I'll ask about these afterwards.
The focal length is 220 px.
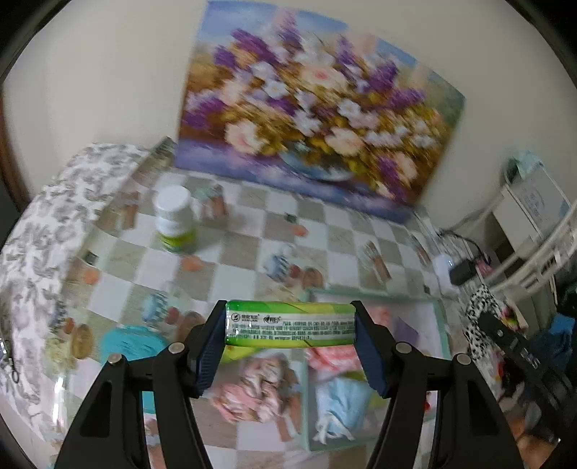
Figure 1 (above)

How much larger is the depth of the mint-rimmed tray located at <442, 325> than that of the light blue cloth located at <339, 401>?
Approx. 11.4 cm.
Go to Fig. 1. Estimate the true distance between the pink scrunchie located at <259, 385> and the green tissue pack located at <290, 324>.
Approx. 18.3 cm.
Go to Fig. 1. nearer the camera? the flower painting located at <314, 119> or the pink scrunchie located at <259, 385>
The pink scrunchie.
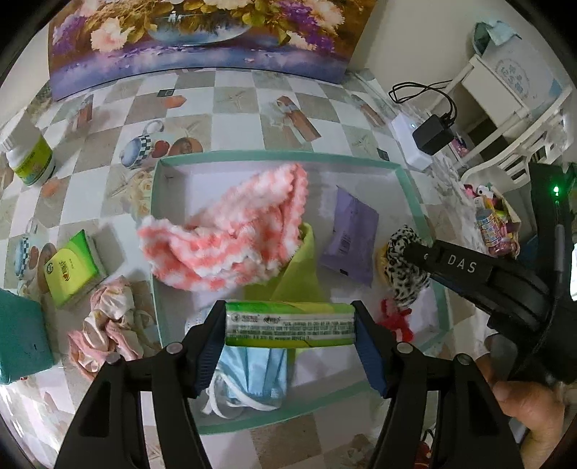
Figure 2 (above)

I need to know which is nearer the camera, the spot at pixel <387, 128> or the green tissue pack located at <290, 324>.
The green tissue pack located at <290, 324>.
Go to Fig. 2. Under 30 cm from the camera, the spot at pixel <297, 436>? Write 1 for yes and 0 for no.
1
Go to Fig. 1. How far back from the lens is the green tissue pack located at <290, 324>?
Approx. 9.8 cm.
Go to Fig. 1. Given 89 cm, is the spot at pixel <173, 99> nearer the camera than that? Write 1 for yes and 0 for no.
1
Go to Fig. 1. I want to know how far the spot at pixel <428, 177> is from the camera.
Approx. 44.9 cm.
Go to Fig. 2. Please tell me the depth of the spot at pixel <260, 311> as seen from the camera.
Approx. 9.9 cm.
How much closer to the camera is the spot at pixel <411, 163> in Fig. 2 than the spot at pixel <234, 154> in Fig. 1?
10.2 cm.
